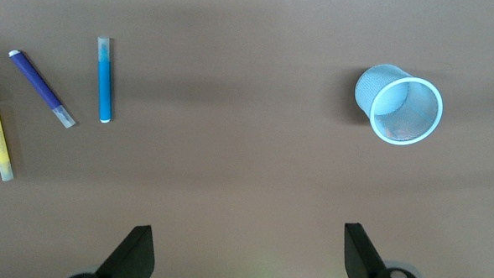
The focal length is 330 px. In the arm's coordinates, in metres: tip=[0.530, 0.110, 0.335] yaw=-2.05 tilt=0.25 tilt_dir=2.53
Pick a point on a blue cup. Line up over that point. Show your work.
Blue cup: at (399, 104)
Going straight down, the gripper lands at: (268, 68)
Gap right in the image ≈ 0.200 m
Gap up in the image ≈ -0.057 m
Image right, in the arm's axes = (cos(yaw), sin(yaw)) = (cos(-2.05), sin(-2.05)) = (-0.461, -0.887)
Image up, in the arm's axes = (-sin(yaw), cos(yaw)) = (0.887, -0.461)
Move = gap right · image right + gap up · image up = 0.200 · (-0.461, -0.887) + (-0.057) · (0.887, -0.461) = (-0.143, -0.151) m
Target = tip + move = (0.530, 0.110) + (-0.143, -0.151) = (0.387, -0.041) m
Distance to move = √((-0.143)² + (-0.151)²) = 0.208 m
Lined up to begin with (within 0.02 m)? 0.208 ≥ 0.02, so no
